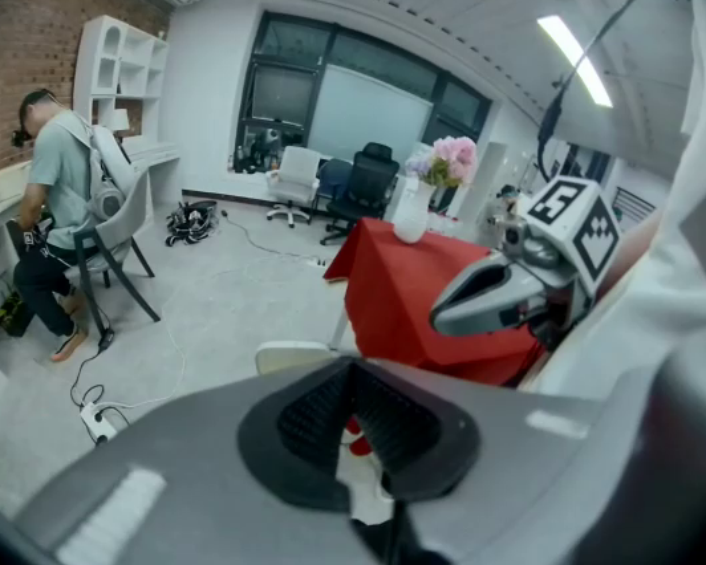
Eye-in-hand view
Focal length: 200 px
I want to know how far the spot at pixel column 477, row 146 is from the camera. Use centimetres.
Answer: It's 260.4 centimetres away.
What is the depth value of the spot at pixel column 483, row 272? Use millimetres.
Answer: It's 195 millimetres away.
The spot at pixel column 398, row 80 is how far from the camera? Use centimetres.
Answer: 196.3 centimetres from the camera.
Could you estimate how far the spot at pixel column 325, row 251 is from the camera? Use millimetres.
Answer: The depth is 1995 millimetres.
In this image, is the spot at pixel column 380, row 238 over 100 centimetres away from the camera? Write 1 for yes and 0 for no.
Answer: 0
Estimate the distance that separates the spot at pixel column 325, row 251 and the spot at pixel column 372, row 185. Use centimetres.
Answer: Estimated: 90.5 centimetres.
